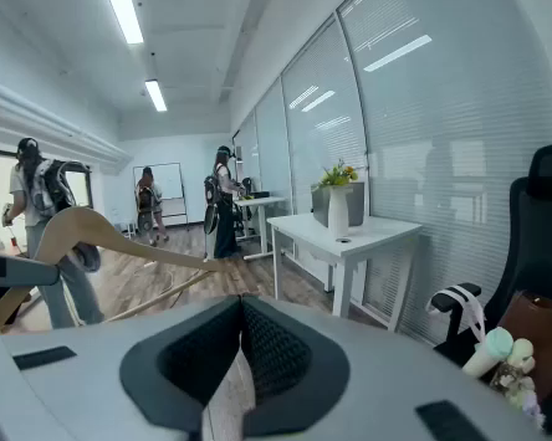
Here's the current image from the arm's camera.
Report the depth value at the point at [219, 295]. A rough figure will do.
1.8 meters
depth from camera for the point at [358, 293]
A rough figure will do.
1.5 meters
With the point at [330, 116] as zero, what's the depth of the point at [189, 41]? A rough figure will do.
0.6 meters
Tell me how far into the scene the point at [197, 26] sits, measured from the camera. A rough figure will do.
1.8 meters
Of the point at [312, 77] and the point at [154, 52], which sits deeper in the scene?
The point at [154, 52]
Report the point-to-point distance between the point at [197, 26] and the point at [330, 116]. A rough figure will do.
2.6 meters
